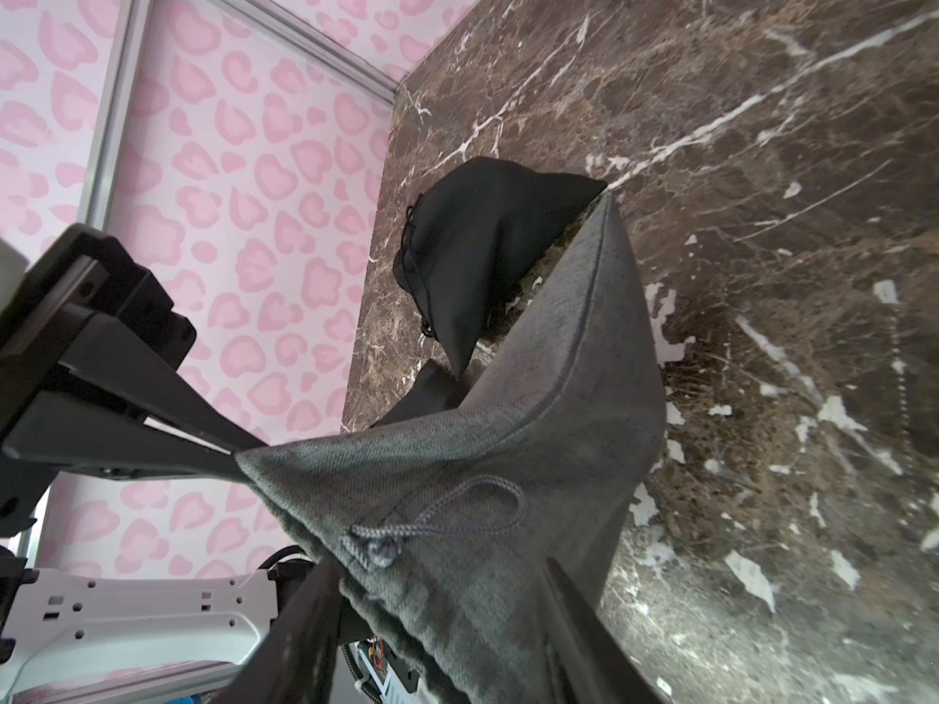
Input: If two balls were rolled at equal speed straight from the camera, one to the black pouch at (x=493, y=213) and one to the grey pouch at (x=443, y=502), which object would be hit first, the black pouch at (x=493, y=213) or the grey pouch at (x=443, y=502)?
Output: the grey pouch
Input: If the black pouch at (x=493, y=213) were put where the thin grey drawstring at (x=376, y=548) is and the thin grey drawstring at (x=376, y=548) where the black pouch at (x=493, y=213) is, would the thin grey drawstring at (x=376, y=548) be moving away from the camera?
Output: yes
